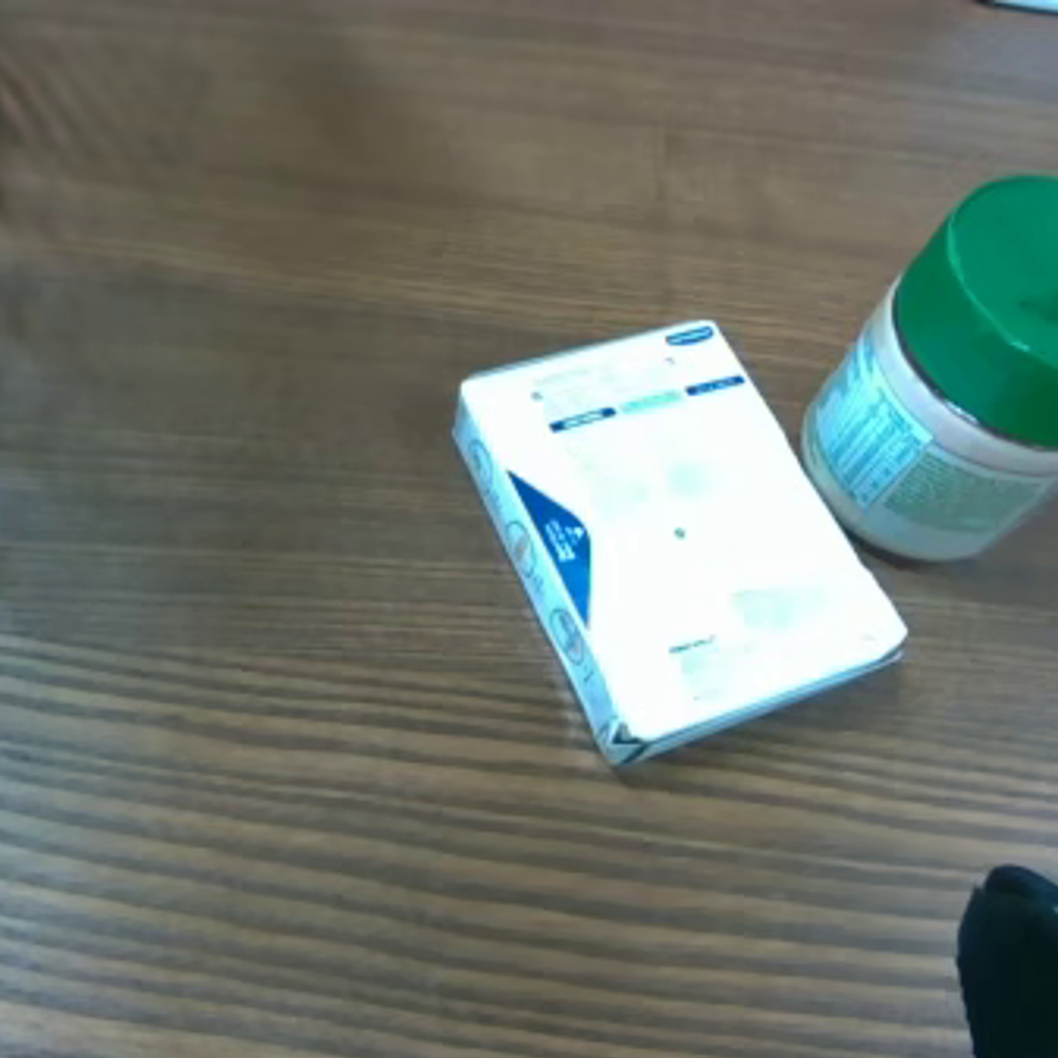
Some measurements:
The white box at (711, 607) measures 8 centimetres across.
